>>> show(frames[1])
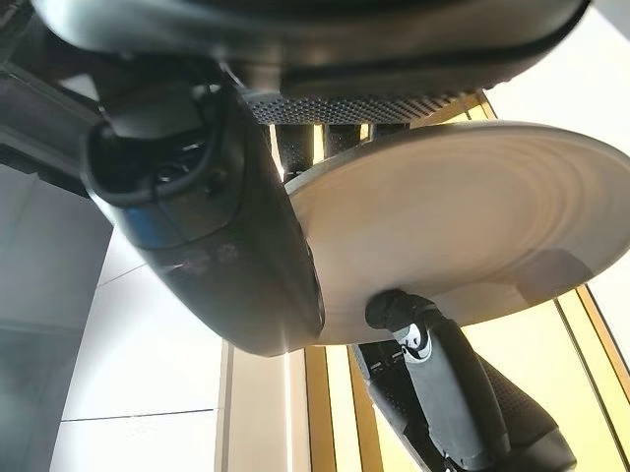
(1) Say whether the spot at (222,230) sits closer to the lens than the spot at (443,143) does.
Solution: Yes
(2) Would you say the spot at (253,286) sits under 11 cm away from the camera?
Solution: Yes
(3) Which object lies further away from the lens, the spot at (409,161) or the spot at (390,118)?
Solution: The spot at (409,161)
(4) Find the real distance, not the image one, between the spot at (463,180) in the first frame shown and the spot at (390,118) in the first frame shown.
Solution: 5.3 cm
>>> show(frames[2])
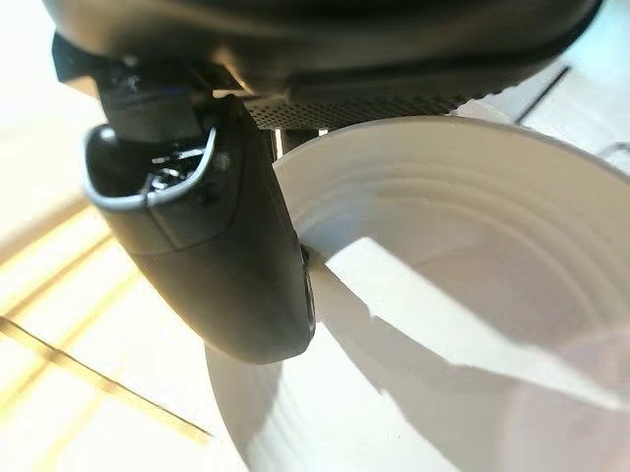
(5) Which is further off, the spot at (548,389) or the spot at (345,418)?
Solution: The spot at (345,418)
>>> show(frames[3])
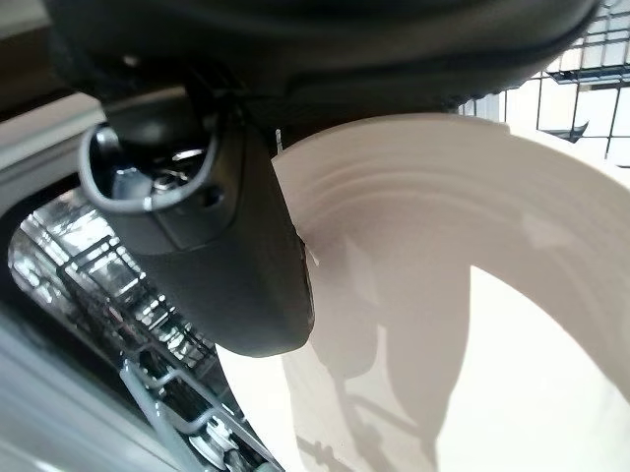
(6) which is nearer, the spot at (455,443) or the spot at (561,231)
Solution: The spot at (561,231)
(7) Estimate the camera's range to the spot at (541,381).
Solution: 11.3 cm
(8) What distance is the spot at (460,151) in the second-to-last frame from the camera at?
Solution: 9.3 cm
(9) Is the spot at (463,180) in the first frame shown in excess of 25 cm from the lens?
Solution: No
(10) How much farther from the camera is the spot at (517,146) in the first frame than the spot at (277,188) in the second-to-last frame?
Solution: 3.0 cm
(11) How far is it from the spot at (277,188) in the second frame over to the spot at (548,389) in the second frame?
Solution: 12.5 cm
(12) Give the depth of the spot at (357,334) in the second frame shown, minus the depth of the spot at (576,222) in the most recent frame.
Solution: 4.5 cm
